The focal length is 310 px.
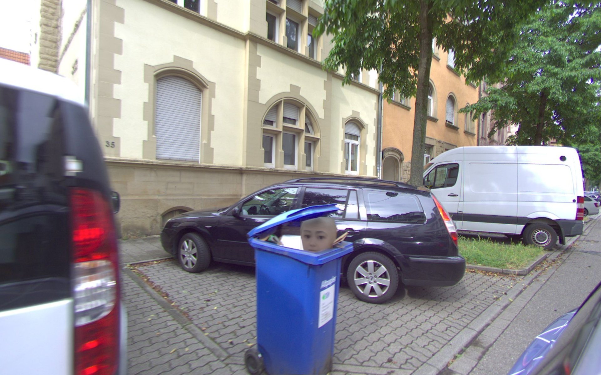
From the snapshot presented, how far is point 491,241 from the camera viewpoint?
28.8ft

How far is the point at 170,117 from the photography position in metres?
7.75

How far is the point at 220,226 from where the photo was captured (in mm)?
4644

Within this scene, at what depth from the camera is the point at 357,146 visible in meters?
13.5

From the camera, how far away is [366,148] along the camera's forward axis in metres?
13.3

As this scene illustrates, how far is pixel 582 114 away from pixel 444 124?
666 centimetres

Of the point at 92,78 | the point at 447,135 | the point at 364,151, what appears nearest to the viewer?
the point at 92,78

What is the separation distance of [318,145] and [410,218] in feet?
24.6

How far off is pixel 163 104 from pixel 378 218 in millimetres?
6161

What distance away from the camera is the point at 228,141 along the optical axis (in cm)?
870

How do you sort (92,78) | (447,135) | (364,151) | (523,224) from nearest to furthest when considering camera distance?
(92,78) → (523,224) → (364,151) → (447,135)

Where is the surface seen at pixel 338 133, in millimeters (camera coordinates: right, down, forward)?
(1630, -1876, 12002)

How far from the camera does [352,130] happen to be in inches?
507

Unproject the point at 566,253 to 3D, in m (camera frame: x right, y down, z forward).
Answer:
(6.57, 1.63, 7.55)

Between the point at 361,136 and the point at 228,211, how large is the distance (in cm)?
976

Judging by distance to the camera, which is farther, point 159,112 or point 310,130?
point 310,130

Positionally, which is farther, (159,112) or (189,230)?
(159,112)

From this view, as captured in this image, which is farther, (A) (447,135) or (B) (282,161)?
(A) (447,135)

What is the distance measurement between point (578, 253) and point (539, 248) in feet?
4.46

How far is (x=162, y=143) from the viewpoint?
7.67 metres

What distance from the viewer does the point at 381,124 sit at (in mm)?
13878

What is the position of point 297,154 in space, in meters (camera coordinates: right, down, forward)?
(0.04, -0.95, 10.55)

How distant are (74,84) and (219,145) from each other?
7613mm
